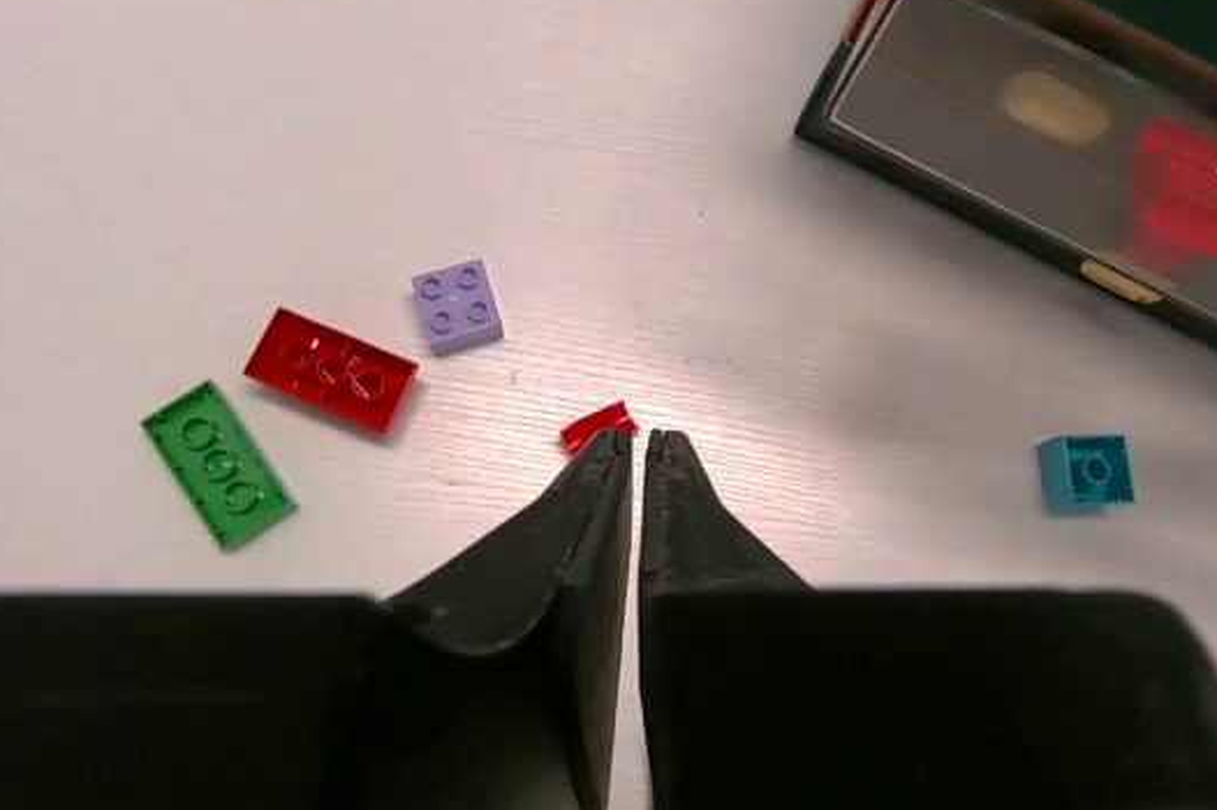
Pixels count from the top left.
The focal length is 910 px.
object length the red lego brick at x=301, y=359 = 67 mm
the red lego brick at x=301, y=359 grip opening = 33 mm
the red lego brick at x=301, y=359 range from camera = 384 mm
